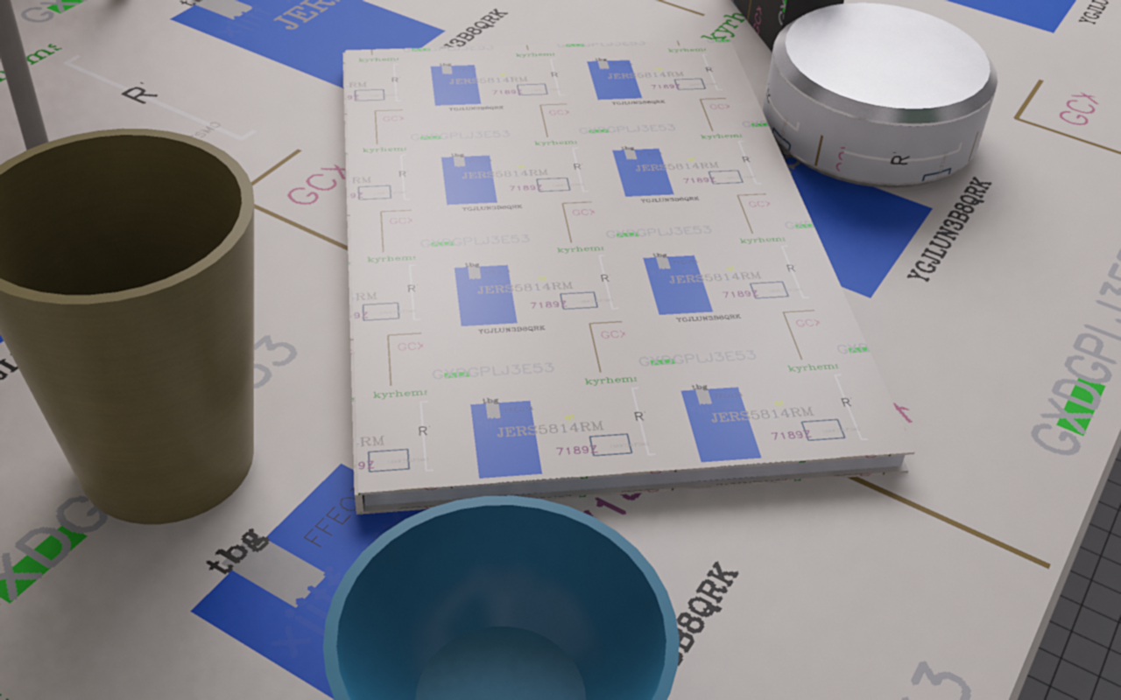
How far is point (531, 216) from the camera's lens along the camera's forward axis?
0.450 metres

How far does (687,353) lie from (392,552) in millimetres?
127

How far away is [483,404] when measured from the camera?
38.3 cm

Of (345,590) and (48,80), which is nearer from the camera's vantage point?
(345,590)

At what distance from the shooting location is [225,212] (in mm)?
337

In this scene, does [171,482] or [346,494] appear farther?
[346,494]

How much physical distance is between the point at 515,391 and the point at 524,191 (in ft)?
0.331

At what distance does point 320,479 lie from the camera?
371 mm

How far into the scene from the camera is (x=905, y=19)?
51.1 cm

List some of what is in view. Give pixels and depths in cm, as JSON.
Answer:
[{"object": "book", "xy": [589, 283], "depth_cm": 42.5}, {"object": "cup", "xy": [146, 350], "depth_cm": 30.4}]

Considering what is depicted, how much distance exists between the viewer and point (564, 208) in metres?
0.454

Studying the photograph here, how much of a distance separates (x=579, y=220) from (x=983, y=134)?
181 millimetres

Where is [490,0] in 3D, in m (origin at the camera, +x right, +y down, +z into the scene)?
(-0.031, -0.157, 0.580)

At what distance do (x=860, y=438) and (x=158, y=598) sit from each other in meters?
0.201

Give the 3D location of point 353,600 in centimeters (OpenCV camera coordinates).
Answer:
(-4.9, 5.9, 30.7)

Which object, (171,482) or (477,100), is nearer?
(171,482)

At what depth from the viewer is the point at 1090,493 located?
380 mm

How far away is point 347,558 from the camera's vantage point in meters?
0.351
